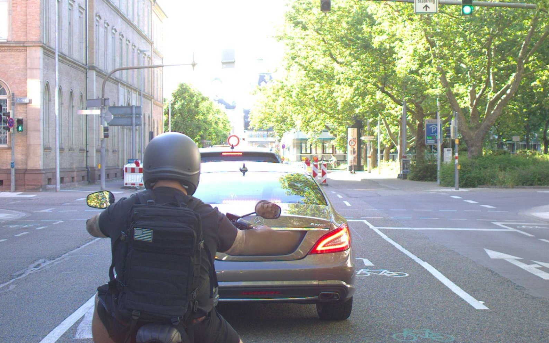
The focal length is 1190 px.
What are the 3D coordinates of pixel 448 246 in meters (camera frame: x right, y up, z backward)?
(2.92, -1.26, -20.04)

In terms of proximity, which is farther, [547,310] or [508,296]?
[508,296]

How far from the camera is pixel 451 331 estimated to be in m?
10.5

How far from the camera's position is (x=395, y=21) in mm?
58778

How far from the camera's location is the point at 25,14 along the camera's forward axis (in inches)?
1901

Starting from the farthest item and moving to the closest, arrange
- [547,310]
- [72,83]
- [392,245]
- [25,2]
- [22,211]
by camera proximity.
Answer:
[72,83] → [25,2] → [22,211] → [392,245] → [547,310]

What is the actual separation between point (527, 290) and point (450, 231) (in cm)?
1044

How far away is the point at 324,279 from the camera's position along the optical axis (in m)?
9.69

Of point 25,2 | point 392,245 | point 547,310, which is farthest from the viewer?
point 25,2

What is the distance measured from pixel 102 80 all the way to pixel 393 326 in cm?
5143

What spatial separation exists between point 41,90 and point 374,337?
39963 mm

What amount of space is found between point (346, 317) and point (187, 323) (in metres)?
5.75

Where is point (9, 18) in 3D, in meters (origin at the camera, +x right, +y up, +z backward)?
(-12.05, 6.94, -54.27)

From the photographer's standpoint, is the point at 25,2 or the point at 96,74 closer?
the point at 25,2

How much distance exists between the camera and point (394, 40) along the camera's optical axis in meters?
60.6

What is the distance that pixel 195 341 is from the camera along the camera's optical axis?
5.01m

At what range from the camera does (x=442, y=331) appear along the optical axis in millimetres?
10277

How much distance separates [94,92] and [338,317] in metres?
50.3

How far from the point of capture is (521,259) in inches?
704

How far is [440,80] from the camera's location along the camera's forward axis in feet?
183

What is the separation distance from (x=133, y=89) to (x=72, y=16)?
18.6 m

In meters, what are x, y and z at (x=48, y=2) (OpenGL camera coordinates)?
(-9.14, 6.79, -48.24)

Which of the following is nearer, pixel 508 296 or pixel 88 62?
pixel 508 296
